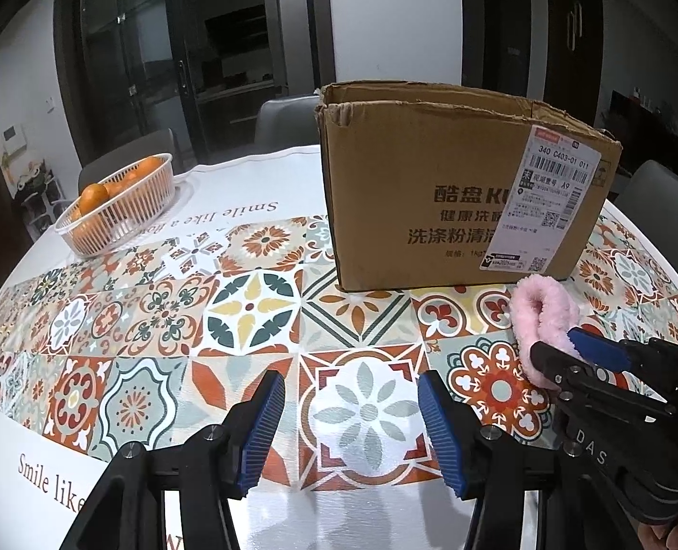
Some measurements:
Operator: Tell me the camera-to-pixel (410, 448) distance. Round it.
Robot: ~14 centimetres.
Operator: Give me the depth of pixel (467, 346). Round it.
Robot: ~19 centimetres.
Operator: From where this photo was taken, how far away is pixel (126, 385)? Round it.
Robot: ~19 centimetres.
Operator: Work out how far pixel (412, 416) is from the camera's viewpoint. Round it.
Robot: ~16 centimetres.
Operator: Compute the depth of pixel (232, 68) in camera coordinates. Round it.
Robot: ~269 centimetres.
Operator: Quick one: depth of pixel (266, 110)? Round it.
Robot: ~57 centimetres.
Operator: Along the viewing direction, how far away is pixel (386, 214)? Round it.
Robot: ~19 centimetres.
